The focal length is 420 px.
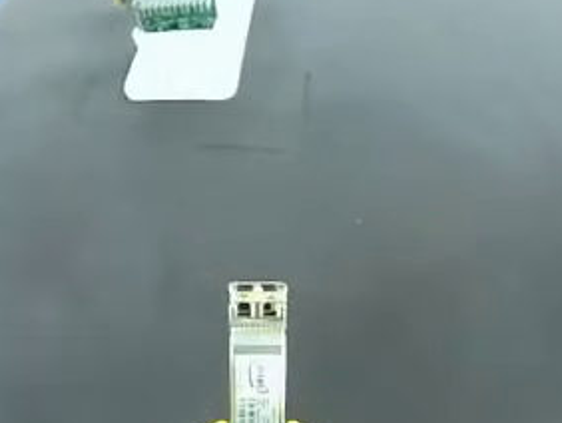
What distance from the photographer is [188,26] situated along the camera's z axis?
0.844ft

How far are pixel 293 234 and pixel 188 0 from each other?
0.16 metres

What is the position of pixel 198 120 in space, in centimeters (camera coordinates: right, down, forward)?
(-5.4, -6.1, 26.9)

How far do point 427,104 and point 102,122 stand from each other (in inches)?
8.85

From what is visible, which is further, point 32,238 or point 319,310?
point 32,238

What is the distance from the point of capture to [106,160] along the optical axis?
25.9 cm

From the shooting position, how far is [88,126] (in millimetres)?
272

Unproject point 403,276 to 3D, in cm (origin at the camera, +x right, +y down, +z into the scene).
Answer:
(6.8, 3.4, 22.2)

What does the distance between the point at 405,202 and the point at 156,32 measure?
195 mm

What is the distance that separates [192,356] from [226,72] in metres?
0.19

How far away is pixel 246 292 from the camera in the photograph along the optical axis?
0.340 feet

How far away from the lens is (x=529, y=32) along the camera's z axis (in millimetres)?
311

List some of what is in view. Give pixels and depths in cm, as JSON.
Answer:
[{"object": "black mat", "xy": [437, 180], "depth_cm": 24.7}, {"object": "optical module", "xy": [258, 370], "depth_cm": 9.9}]

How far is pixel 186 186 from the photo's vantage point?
9.79 inches

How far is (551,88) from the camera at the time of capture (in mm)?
283

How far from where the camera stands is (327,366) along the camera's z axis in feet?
0.67

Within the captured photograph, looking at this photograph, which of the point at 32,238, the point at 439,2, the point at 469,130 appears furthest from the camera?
the point at 439,2

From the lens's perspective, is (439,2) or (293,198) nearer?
(293,198)
